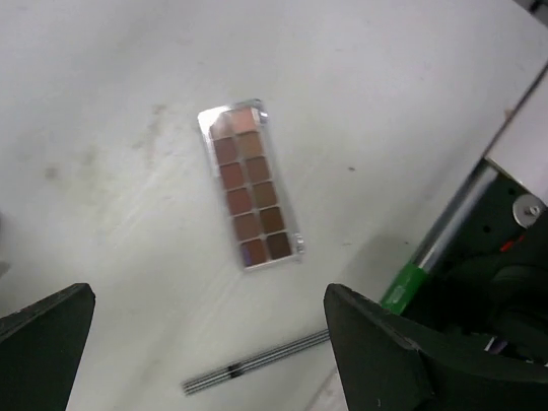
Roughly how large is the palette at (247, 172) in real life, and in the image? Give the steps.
Actual size: about 13.2 cm
Endpoints: (229, 106), (273, 263)
Size in pixels = sqrt((273 - 229)^2 + (263 - 106)^2) = 163 px
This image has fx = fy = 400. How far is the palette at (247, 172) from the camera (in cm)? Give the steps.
Depth = focal length * actual size / size in pixels = 400 * 13.2 / 163 = 32.4 cm
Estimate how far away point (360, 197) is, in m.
0.326
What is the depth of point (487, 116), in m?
0.342
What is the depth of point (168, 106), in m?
0.317
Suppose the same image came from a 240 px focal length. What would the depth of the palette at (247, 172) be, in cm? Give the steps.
Depth = focal length * actual size / size in pixels = 240 * 13.2 / 163 = 19.4 cm
